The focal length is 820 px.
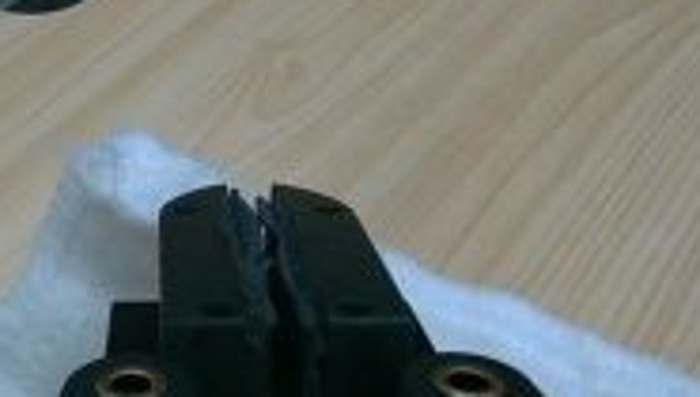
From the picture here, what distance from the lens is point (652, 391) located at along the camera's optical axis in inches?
7.81

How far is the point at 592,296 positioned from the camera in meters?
0.222

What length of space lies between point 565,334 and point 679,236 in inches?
2.03

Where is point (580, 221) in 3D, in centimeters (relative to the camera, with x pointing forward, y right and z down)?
(23.8, 6.0, 0.7)

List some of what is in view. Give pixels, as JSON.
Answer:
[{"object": "white towel", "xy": [81, 213]}]

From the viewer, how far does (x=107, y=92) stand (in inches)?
9.66

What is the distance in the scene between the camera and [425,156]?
0.805ft

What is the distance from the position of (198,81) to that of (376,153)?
59 millimetres

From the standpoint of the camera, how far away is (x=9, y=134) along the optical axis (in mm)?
230

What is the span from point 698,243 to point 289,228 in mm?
168

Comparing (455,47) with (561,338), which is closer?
(561,338)

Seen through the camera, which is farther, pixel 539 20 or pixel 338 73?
pixel 539 20

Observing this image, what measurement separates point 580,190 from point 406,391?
178mm

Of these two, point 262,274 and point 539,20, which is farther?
point 539,20

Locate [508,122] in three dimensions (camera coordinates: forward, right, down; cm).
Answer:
(25.8, 4.5, -2.1)

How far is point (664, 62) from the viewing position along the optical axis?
0.931 ft

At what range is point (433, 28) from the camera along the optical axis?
0.281 m

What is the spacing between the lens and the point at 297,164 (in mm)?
237
